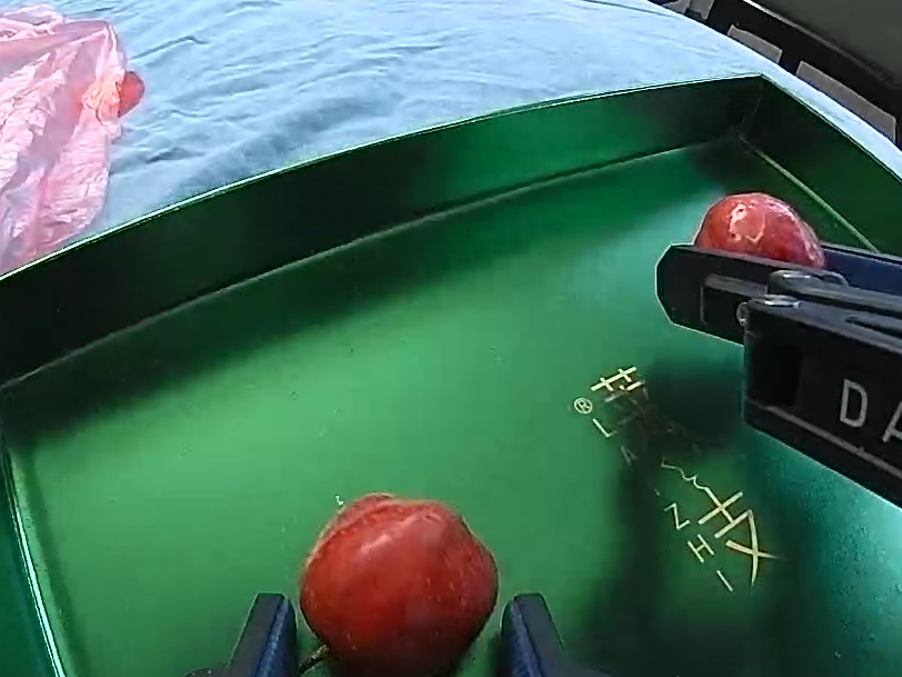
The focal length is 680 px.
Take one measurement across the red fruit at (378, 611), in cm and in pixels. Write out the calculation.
Physical size: about 3.4 cm
Endpoints: (337, 670), (451, 510)
Size in the image = sqrt((451 - 337)^2 + (670 - 510)^2) = 196 px
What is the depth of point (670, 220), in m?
0.203
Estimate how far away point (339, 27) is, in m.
0.300
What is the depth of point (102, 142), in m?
0.226
